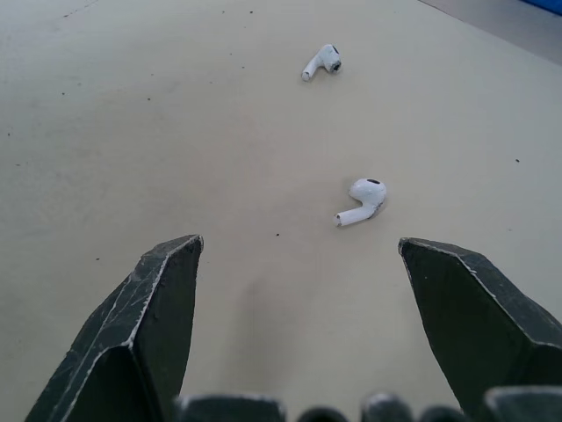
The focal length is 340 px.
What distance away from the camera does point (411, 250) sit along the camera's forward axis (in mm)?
97

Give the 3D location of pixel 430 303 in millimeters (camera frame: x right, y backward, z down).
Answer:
(38, -87, 23)

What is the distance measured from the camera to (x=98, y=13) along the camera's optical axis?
9.20 inches

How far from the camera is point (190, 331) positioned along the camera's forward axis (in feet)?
0.282

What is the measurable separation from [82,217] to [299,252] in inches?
3.78

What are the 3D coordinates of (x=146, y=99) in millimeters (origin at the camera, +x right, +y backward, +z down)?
(-76, -191, -63)

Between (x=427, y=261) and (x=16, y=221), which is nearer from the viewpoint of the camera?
(x=427, y=261)

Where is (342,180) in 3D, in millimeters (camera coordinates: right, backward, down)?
(29, -168, -15)

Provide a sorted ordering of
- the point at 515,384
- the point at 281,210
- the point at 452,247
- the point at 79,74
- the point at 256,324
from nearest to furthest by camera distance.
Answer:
1. the point at 515,384
2. the point at 452,247
3. the point at 256,324
4. the point at 281,210
5. the point at 79,74

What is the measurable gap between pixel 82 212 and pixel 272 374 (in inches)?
4.19

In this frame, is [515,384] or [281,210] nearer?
[515,384]

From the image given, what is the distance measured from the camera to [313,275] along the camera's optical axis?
5.51 inches

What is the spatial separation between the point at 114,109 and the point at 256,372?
154 millimetres

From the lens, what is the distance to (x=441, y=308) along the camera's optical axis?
8.1cm

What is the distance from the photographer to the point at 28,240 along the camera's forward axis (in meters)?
0.141

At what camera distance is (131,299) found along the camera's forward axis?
2.55 inches

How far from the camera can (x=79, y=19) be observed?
0.228 metres

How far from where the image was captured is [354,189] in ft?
0.528

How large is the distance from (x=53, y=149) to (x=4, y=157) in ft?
0.069

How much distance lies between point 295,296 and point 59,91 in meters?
0.173

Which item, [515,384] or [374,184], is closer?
[515,384]

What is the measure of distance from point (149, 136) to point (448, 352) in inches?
6.35

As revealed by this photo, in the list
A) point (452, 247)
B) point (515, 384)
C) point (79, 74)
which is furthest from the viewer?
point (79, 74)
